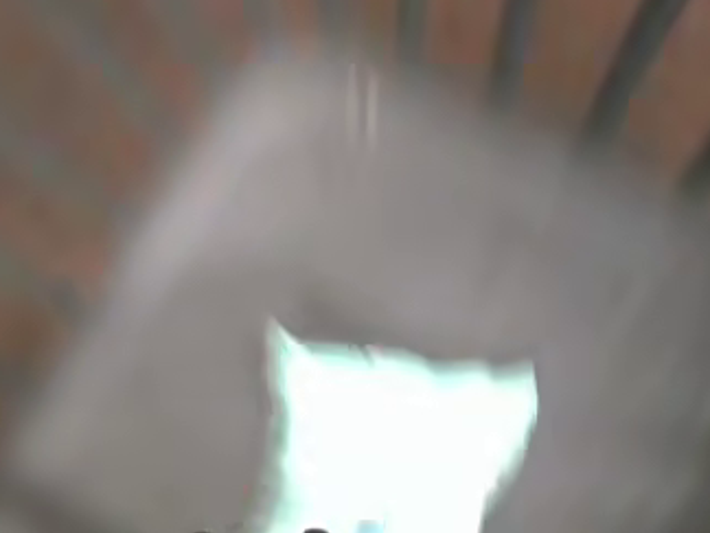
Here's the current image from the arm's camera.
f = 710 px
Q1. Camera distance of the point at (700, 441)?
(A) 24.2cm
(B) 47.3cm
A1. (A) 24.2cm

Q2. What's the range from the camera to the point at (117, 110)?
(A) 23.4cm
(B) 48.9cm
(C) 11.2cm
(D) 5.4cm
A2. (A) 23.4cm

Q3. How far does the point at (62, 128) lie from the point of view of this shot?
(A) 38.4cm
(B) 12.0cm
(C) 21.4cm
A3. (C) 21.4cm

Q4. What's the range from the camera to the point at (95, 77)?
(A) 6.5cm
(B) 11.9cm
(C) 40.0cm
(D) 21.8cm
A4. (D) 21.8cm

Q5. Is the point at (410, 349) out past 15cm from the camera?
(A) No
(B) Yes
A5. (B) Yes

Q6. how about the point at (667, 18), is it farther than 16cm from the camera
(A) Yes
(B) No
A6. (A) Yes

Q7. Quick one: depth of the point at (667, 303)?
(A) 47.8cm
(B) 25.6cm
(C) 13.7cm
(D) 89.4cm
A7. (B) 25.6cm

